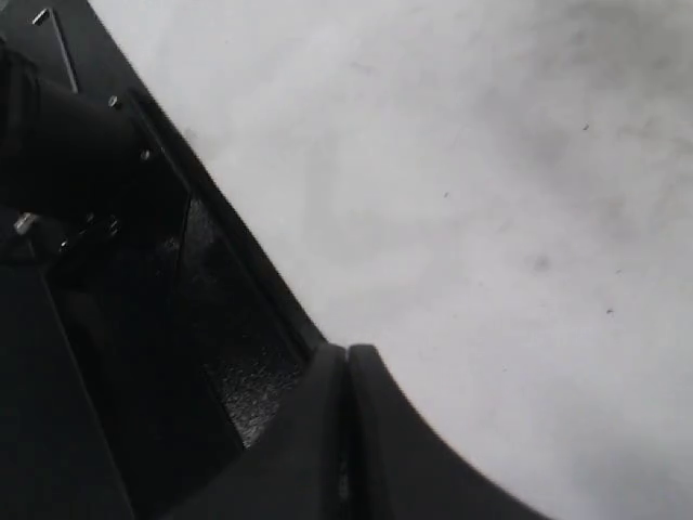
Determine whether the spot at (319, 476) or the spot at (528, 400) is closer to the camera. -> The spot at (319, 476)
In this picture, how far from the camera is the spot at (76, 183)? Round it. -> ~0.38m
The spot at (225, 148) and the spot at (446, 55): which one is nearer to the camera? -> The spot at (446, 55)
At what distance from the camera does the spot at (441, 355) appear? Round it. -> ~0.29m
